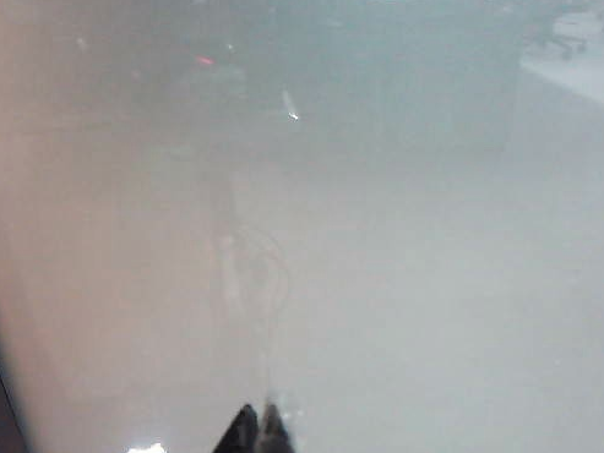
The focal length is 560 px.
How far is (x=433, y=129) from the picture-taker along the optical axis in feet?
1.19

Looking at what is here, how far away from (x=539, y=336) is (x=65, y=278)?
0.36m

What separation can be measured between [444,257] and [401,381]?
122mm

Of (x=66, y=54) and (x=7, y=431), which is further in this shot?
(x=7, y=431)

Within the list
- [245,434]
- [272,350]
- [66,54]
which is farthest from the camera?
[272,350]

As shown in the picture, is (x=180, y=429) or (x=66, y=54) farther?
(x=180, y=429)

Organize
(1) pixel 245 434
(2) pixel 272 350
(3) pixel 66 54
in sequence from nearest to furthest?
(1) pixel 245 434 → (3) pixel 66 54 → (2) pixel 272 350

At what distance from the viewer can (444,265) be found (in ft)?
1.36

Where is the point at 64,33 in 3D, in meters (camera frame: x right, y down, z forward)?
(-0.139, -0.113, 0.325)

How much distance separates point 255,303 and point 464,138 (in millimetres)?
193

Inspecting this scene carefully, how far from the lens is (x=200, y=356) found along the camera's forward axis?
44.5 centimetres

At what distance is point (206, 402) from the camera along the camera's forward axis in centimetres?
46.8

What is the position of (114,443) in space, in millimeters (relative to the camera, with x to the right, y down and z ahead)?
(-157, 182, 484)

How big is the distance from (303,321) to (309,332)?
0.01 m

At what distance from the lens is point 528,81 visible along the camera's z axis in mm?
341

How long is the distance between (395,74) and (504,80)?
68mm

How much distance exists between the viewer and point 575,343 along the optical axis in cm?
44.0

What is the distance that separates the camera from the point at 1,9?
31.8cm

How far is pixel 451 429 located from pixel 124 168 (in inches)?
13.76

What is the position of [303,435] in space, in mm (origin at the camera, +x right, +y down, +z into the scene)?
(1, 180, 493)

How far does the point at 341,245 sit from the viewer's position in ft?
1.32

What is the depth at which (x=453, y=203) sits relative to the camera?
38.8 cm
